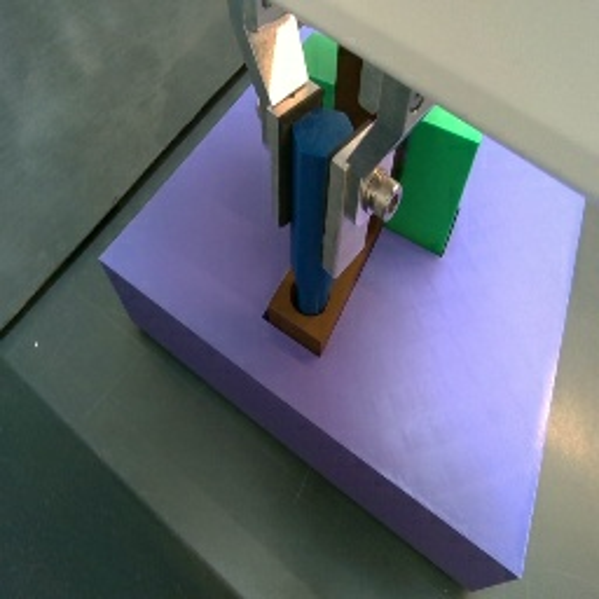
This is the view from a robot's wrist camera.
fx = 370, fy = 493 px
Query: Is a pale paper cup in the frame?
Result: no
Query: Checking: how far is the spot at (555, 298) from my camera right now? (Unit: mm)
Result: 185 mm
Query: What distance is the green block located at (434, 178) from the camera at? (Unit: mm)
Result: 175 mm
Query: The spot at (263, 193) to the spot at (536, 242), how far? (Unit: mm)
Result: 158 mm
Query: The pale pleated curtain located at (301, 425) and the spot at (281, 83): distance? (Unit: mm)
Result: no pale pleated curtain in this image
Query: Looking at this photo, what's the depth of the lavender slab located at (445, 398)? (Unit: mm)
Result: 164 mm
